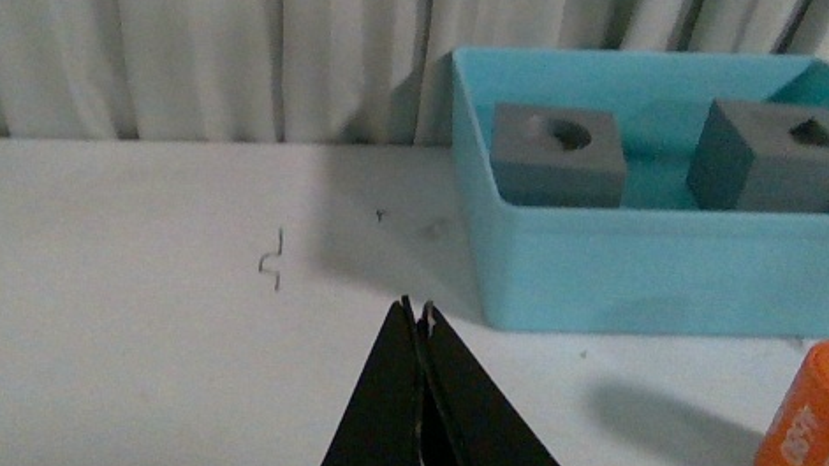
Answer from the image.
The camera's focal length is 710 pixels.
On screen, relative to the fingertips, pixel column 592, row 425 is lower.
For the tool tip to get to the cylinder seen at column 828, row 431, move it 0.221 m right, 0.203 m down and 0.140 m forward.
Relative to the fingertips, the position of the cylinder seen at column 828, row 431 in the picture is lower.
